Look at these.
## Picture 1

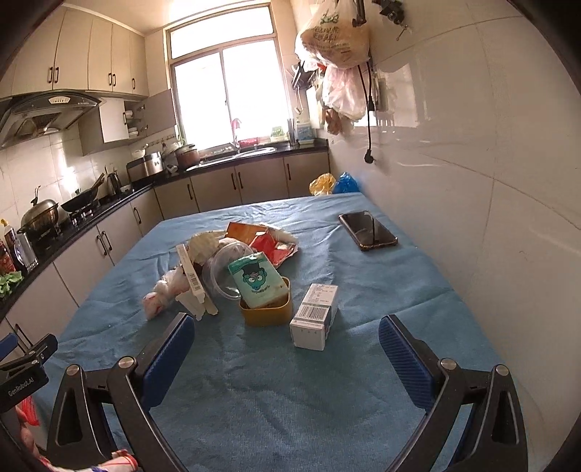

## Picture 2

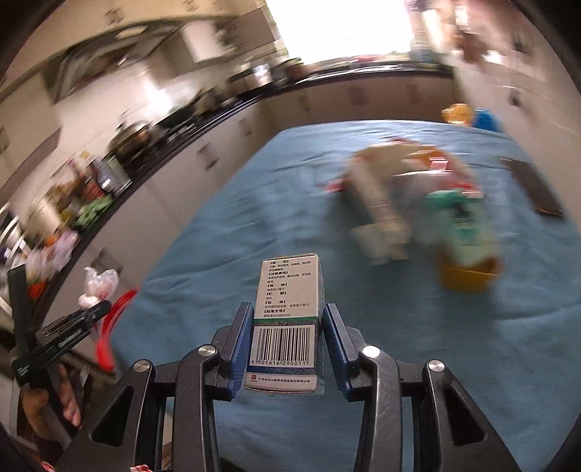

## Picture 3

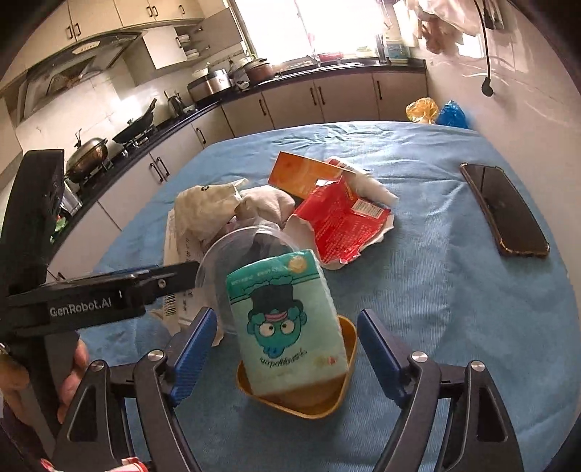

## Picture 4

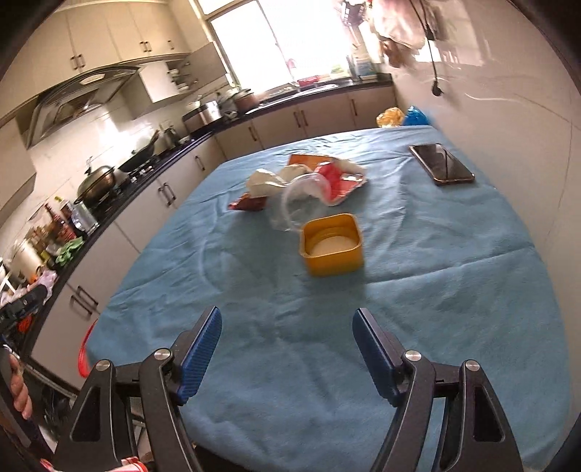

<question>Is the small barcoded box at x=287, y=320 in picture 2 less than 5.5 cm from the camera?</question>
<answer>No</answer>
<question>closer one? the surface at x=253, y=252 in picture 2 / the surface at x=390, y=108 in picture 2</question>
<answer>The nearer one is the surface at x=253, y=252 in picture 2.</answer>
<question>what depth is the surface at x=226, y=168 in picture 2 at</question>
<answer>123.3 cm, roughly.</answer>
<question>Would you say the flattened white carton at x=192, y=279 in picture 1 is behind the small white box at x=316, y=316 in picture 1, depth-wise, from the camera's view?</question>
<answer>Yes</answer>
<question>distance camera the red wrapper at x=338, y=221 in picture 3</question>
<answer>That's 19.6 cm.</answer>
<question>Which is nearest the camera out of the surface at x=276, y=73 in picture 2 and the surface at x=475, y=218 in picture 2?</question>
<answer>The surface at x=475, y=218 in picture 2 sits closer.</answer>
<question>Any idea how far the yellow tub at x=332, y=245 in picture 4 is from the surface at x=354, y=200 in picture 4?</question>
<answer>It's about 10.4 cm.</answer>
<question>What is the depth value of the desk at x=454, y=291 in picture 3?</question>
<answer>Roughly 13.2 cm from the viewpoint.</answer>
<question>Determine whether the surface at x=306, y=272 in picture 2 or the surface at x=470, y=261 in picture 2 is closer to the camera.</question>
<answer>Pretty sure it's the surface at x=306, y=272 in picture 2.</answer>
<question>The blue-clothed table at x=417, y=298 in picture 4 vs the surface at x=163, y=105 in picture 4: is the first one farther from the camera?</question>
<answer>No</answer>
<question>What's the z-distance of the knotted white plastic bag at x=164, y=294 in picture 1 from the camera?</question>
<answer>29.2 cm, roughly.</answer>
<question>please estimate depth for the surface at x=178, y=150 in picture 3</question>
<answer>It's roughly 110.5 cm from the lens.</answer>
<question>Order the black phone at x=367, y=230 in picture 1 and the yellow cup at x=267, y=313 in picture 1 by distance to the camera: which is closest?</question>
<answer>Pretty sure it's the yellow cup.</answer>
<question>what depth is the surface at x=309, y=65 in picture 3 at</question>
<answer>About 129.9 cm from the camera.</answer>
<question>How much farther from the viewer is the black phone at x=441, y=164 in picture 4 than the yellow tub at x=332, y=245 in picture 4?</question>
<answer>Depth difference is 5.0 cm.</answer>
